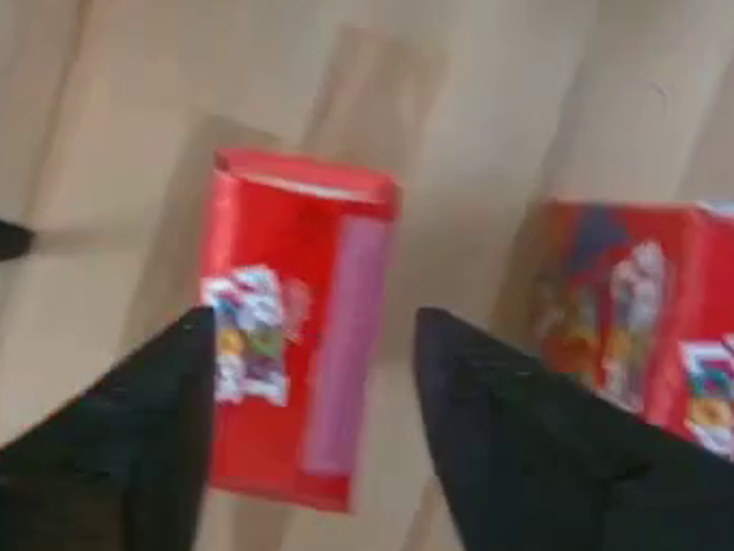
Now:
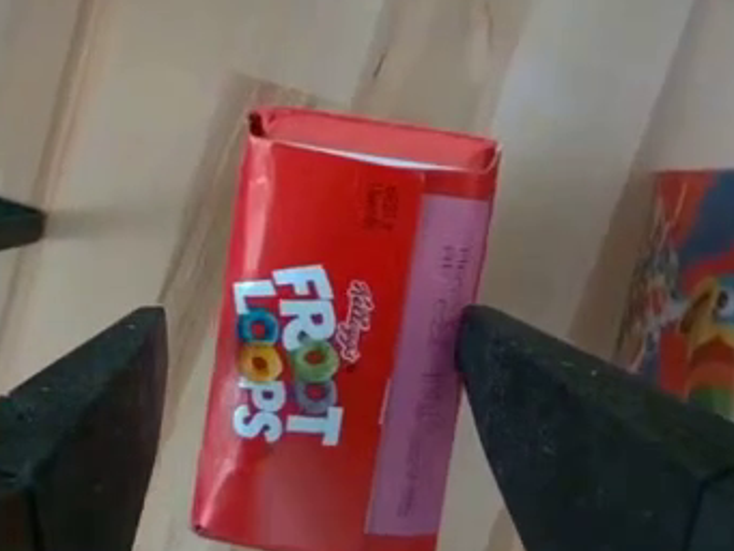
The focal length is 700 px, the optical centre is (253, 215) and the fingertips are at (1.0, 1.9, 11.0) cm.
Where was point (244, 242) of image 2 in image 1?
[212, 249]
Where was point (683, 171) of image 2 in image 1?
[567, 199]
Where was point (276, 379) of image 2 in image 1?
[238, 355]
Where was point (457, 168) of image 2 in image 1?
[367, 199]
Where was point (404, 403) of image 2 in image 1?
[333, 375]
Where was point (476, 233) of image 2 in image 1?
[381, 247]
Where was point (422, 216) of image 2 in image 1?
[343, 233]
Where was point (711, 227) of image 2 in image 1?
[580, 246]
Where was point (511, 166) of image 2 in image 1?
[429, 193]
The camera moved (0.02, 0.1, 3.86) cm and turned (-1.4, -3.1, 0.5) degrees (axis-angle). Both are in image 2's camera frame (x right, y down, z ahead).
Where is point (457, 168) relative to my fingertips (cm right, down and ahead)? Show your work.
In image 1: (367, 199)
Lens distortion: small
With the camera's turn undone = (367, 199) rotated by (1.4, 3.1, -0.5) degrees = (406, 180)
Parallax in x = 406 - 457 = -51 px
Pixels from centre = 406 - 253 = 153 px
Depth = (focal length × move right - pixels from centre × move ahead) / parallax = (700 × 0.02 - 153 × 3.86) / (-51) = (14 - 590.58) / (-51) = -576.58 / (-51) = 11.3 cm
Right of the camera = (x - centre x) × depth / focal length = (457 - 253) × 11.3 / 700 = 3.3 cm
Down from the camera = (y - centre y) × depth / focal length = (168 - 215) × 11.3 / 700 = -0.8 cm
Offset = (right, down, depth) - fingertips = (3.3, -0.8, 11.3) - (1.0, 1.9, 11.0) = (2.3, -2.7, 0.3) cm
Between the fingers? no
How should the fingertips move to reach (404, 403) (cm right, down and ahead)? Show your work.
In image 1: (333, 375)
Lens distortion: small
With the camera's turn undone = (333, 375) rotated by (1.4, 3.1, -0.5) degrees = (372, 357)
Parallax in y = 357 - 403 = -46 px
Pixels from centre = 357 - 215 = 142 px
Depth = (focal length × move down - pixels from centre × move ahead) / parallax = (700 × 0.1 - 142 × 3.86) / (-46) = (70 - 548.12) / (-46) = -478.12 / (-46) = 10.4 cm
Right of the camera = (x - centre x) × depth / focal length = (404 - 253) × 10.4 / 700 = 2.2 cm
Down from the camera = (y - centre y) × depth / focal length = (403 - 215) × 10.4 / 700 = 2.8 cm
Offset = (right, down, depth) - fingertips = (2.2, 2.8, 10.4) - (1.0, 1.9, 11.0) = (1.2, 0.9, -0.6) cm
Between the fingers? yes
